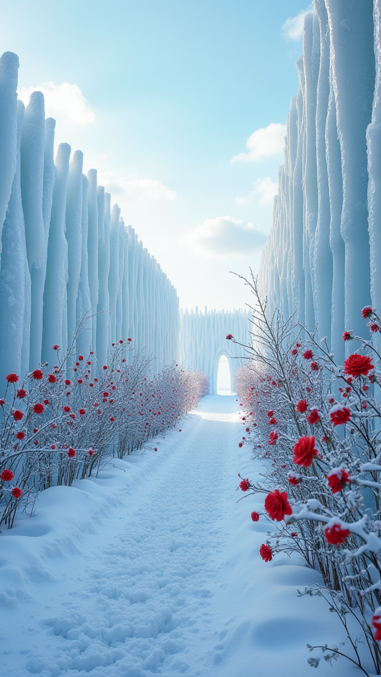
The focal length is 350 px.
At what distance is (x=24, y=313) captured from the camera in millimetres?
3887

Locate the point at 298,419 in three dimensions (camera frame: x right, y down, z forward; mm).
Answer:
(612, 459, 1961)

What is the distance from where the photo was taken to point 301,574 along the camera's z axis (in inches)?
79.9

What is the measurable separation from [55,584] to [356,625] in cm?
173

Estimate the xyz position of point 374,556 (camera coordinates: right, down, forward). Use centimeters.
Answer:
(52, 62, 99)

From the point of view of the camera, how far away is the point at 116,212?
7863 millimetres

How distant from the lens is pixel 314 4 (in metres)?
4.16

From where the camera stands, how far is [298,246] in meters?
6.24

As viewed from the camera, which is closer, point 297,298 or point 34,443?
point 34,443

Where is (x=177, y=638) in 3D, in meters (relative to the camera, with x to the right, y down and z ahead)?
(-0.07, 1.54, 1.77)

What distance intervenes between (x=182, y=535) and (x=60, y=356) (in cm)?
273

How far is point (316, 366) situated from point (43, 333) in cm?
362

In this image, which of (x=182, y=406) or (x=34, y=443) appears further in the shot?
(x=182, y=406)

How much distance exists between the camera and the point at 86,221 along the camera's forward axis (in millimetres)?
5984

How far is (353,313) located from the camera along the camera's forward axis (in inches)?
115

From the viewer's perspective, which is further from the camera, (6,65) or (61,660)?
(6,65)

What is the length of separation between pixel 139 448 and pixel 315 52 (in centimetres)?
657

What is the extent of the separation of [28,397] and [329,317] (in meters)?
3.36

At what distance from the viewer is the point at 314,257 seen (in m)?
4.21

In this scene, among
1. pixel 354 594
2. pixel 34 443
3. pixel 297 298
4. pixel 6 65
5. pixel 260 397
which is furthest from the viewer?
pixel 297 298

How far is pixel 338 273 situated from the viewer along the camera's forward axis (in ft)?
11.5

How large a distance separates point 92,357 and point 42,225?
2410mm

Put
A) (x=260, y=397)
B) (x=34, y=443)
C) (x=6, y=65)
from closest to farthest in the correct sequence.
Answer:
(x=34, y=443) < (x=6, y=65) < (x=260, y=397)
